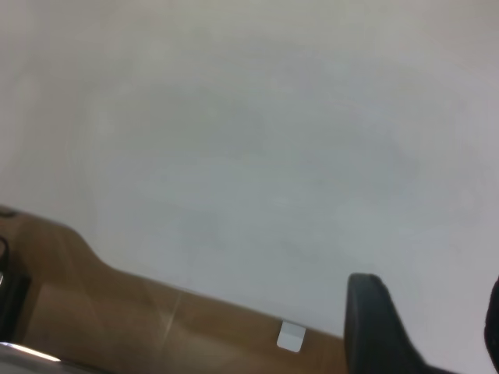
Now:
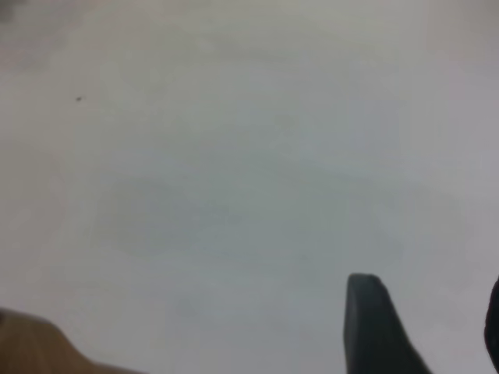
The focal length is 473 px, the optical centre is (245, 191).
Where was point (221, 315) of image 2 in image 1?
[236, 236]
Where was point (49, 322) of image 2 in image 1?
[71, 231]
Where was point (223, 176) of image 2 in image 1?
[245, 94]
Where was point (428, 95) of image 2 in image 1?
[474, 15]
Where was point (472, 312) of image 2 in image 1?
[483, 250]
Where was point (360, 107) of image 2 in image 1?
[399, 24]
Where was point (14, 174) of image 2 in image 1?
[31, 78]
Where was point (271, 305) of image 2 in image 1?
[286, 230]
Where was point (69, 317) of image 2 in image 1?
[90, 228]
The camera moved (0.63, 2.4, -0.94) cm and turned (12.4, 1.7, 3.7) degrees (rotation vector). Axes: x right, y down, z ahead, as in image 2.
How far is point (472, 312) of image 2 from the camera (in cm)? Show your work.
Match in image 1: (483, 250)
Lens distortion: small
Without the rotation = (483, 250) rotated by (-12.4, -1.7, -3.7) degrees = (483, 341)
Disparity in y = 341 - 312 = 29 px
Pixels from centre = 341 - 191 = 150 px
Depth = (focal length * move down - pixels from centre * move ahead) / disparity = (473 * 2.4 - 150 * (-0.94)) / 29 = (1135.2 - (-141)) / 29 = 1276.2 / 29 = 44.0 cm
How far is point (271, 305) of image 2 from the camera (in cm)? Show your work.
Match in image 1: (286, 230)
Lens distortion: small
Without the rotation = (286, 230) rotated by (-12.4, -1.7, -3.7) degrees = (279, 334)
Disparity in y = 334 - 305 = 29 px
Pixels from centre = 334 - 191 = 143 px
Depth = (focal length * move down - pixels from centre * move ahead) / disparity = (473 * 2.4 - 143 * (-0.94)) / 29 = (1135.2 - (-134.42)) / 29 = 1269.62 / 29 = 43.8 cm
